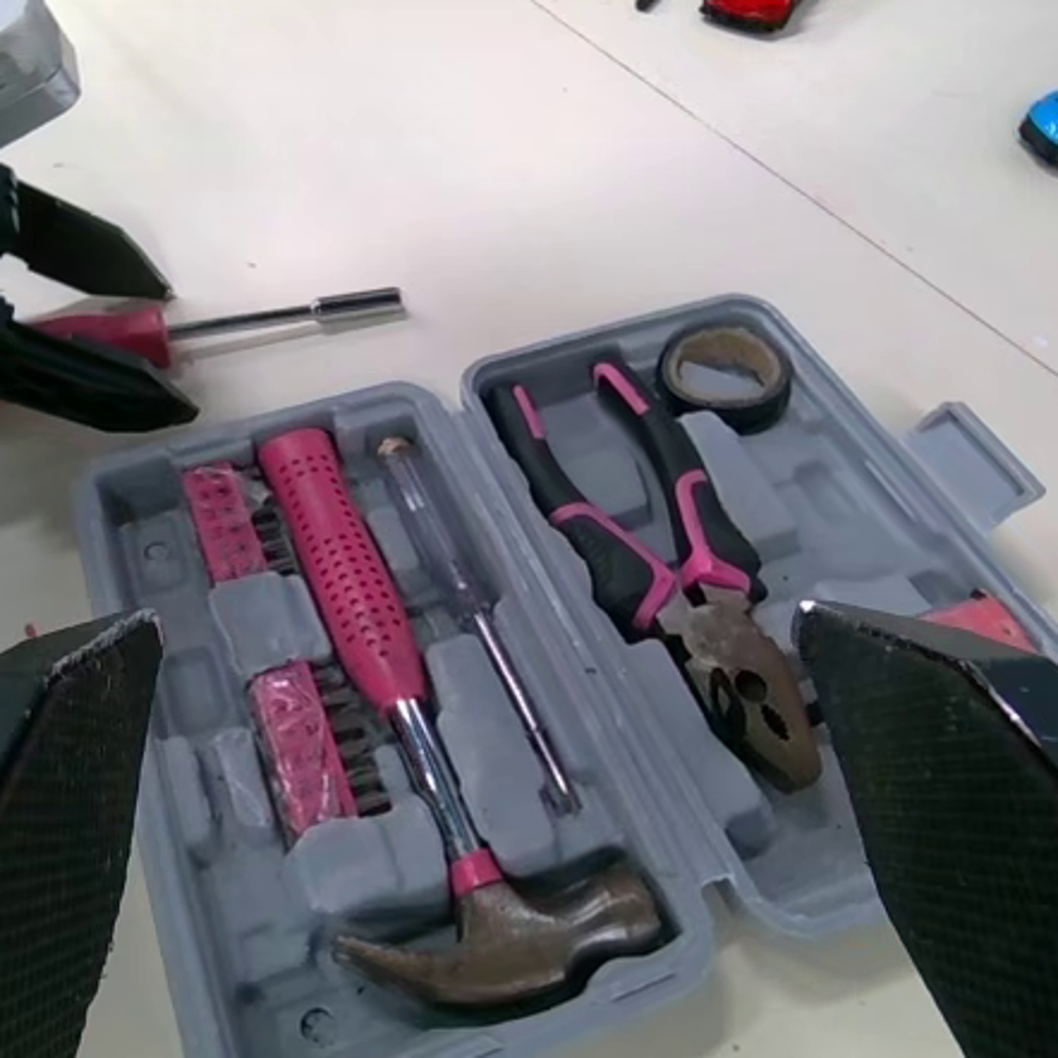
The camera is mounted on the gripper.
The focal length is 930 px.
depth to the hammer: 206 mm
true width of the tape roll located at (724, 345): 42 mm
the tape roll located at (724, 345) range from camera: 321 mm
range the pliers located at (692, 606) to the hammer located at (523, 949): 105 mm
